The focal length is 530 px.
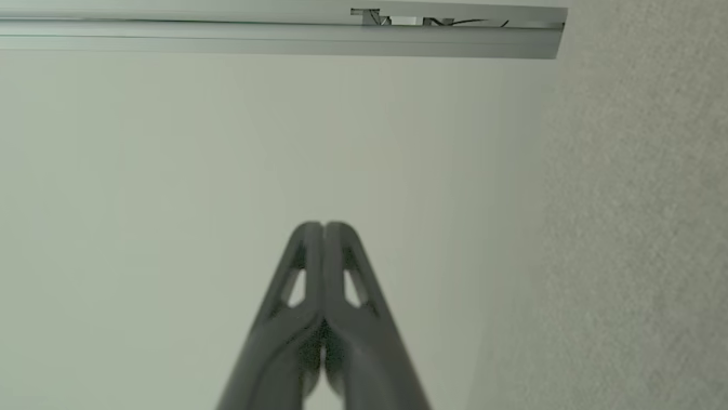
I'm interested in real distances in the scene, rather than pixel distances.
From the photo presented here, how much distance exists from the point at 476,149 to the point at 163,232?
0.499m

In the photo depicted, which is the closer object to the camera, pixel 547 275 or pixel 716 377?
pixel 716 377

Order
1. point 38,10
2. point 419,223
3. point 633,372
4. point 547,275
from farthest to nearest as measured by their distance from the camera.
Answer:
point 419,223
point 38,10
point 547,275
point 633,372

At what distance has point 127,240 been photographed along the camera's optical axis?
0.839 m

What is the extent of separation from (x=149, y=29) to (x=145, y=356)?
0.645 m

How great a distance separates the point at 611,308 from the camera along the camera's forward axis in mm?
275

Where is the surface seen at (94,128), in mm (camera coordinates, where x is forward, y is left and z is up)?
(725, 381, 109)

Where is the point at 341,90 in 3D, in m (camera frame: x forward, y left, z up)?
(0.704, 0.031, 0.153)

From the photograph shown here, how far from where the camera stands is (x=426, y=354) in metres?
0.996

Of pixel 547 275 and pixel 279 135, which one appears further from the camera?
pixel 279 135

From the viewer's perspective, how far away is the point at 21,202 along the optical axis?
792mm

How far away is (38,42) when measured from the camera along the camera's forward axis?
2.146ft

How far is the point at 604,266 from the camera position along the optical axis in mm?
283

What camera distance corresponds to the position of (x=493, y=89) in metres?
0.705

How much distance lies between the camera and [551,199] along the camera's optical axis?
0.363 meters

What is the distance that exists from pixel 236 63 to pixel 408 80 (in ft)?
0.737

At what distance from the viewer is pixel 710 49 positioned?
0.687 feet

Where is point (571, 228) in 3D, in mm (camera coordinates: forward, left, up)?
(327, -125, -14)

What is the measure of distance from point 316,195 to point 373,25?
0.865ft

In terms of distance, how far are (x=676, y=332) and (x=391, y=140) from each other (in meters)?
0.552

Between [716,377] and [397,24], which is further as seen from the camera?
[397,24]

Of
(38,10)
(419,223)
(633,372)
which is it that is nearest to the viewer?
(633,372)

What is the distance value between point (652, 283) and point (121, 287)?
2.837 ft
